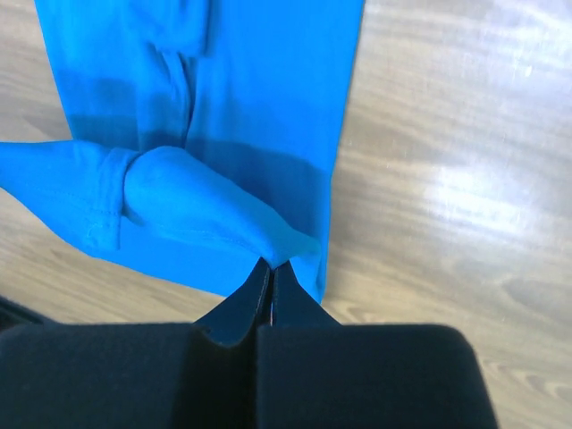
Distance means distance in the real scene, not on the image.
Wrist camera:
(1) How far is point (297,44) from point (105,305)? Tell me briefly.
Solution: It comes to 0.319 m.
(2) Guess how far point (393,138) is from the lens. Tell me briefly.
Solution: Estimated at 0.205 m.
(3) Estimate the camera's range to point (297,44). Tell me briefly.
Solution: It's 0.192 m away.
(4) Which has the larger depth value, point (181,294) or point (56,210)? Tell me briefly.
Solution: I'd go with point (181,294).
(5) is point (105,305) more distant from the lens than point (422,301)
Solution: Yes.
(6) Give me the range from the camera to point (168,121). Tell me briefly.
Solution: The camera is 0.232 m from point (168,121).
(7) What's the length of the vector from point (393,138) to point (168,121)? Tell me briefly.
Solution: Straight line: 0.144 m.
